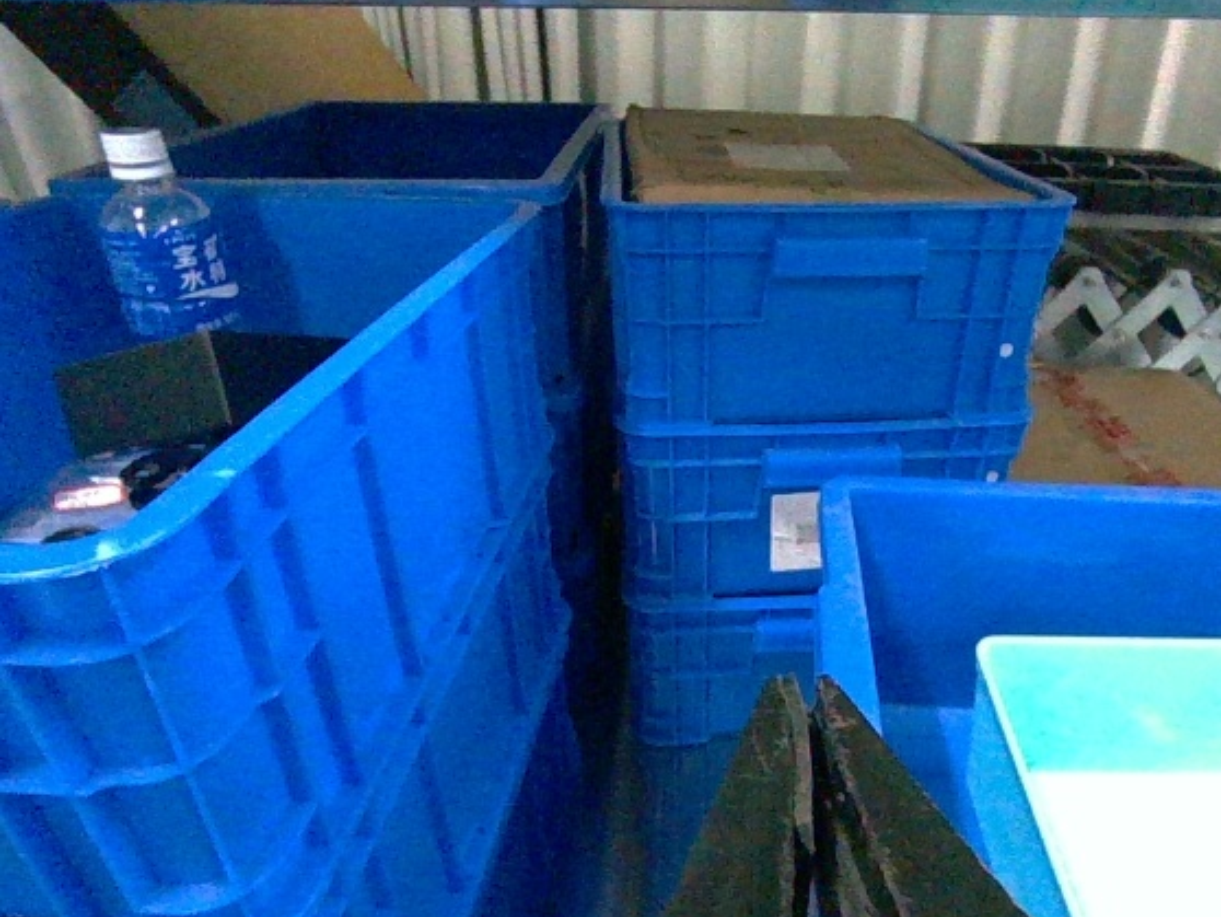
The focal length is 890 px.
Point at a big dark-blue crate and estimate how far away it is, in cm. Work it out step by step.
Pixel: (756, 309)
Opposite edges: (613, 275), (1040, 294)
Apparent size = √((1040 - 613)² + (294 - 275)²) = 427 px
Real size ≈ 29.8 cm
Depth = focal length × real size / apparent size = 890 × 29.8 / 427 = 62.1 cm
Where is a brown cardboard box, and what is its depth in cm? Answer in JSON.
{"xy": [688, 156], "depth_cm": 70.7}
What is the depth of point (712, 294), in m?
0.595
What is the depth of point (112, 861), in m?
0.256
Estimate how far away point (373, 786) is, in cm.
35.4
